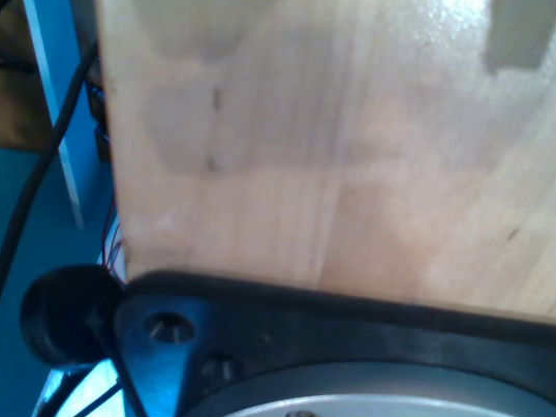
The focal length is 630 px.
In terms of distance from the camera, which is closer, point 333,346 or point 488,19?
point 488,19

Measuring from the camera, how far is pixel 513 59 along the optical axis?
0.299ft

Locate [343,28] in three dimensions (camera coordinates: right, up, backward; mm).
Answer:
(9, 25, -90)

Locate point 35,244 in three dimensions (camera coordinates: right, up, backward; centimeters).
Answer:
(-39.8, -6.0, -104.2)

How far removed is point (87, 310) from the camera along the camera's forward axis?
137mm

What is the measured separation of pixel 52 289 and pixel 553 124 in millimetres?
104

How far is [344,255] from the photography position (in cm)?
12.2

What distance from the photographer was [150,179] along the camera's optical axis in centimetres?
11.3

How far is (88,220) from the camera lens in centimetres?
106.2

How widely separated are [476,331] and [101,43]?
8.9 cm

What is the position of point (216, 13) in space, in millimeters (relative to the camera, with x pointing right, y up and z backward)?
(-9, 28, -90)

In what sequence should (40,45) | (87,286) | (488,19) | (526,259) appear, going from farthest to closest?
(40,45) → (87,286) → (526,259) → (488,19)

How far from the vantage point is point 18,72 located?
1111 mm

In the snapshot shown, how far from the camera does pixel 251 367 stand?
14.2cm

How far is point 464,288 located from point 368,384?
0.100 ft

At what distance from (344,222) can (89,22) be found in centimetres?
89.9

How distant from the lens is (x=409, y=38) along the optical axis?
90 millimetres

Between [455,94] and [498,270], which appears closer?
[455,94]

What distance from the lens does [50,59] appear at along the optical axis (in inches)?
33.69

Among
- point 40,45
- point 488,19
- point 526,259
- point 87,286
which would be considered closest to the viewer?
point 488,19

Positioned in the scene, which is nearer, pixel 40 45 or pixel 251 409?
pixel 251 409
